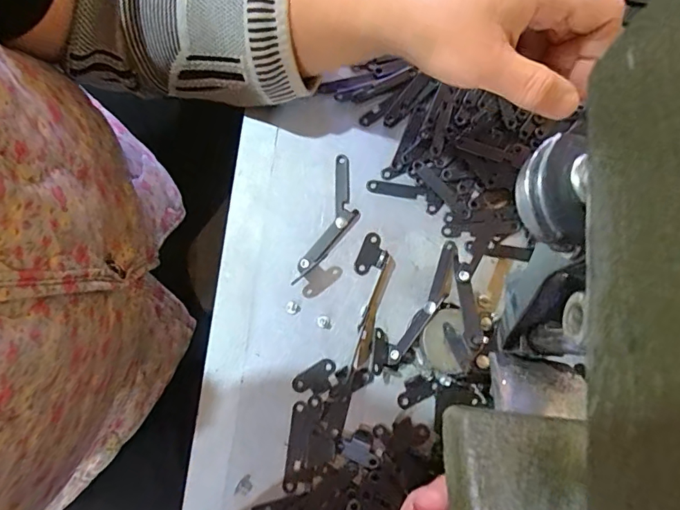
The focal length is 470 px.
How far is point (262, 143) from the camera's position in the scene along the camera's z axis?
1.070 feet

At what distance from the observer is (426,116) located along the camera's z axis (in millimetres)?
325

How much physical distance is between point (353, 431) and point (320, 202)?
5.86 inches

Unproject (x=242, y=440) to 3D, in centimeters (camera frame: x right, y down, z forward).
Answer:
(-6.0, 11.4, 28.9)

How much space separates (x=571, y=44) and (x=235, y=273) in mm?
236

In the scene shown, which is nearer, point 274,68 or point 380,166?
point 274,68

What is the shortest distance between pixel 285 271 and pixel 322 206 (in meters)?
0.05

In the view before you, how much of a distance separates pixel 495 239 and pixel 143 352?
28.8 cm

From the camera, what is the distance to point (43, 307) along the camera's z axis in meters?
0.24

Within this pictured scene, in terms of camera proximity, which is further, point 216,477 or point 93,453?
point 93,453

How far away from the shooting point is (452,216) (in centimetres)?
31.7

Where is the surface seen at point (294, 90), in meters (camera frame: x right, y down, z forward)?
(-0.030, -0.106, 0.302)

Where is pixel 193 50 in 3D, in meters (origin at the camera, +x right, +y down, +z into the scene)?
(-0.091, -0.126, 0.289)

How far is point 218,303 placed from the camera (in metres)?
0.30

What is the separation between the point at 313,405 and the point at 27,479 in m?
0.16

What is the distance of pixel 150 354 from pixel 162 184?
5.92 inches

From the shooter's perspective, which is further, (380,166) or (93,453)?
(93,453)

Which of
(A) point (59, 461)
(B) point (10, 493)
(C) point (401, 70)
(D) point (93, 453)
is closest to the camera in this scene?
(B) point (10, 493)

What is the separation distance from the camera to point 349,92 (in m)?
0.33

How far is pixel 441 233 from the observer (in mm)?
316

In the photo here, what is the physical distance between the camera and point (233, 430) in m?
0.29

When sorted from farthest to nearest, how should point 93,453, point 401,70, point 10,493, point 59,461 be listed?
1. point 93,453
2. point 401,70
3. point 59,461
4. point 10,493

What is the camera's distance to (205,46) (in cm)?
28.6
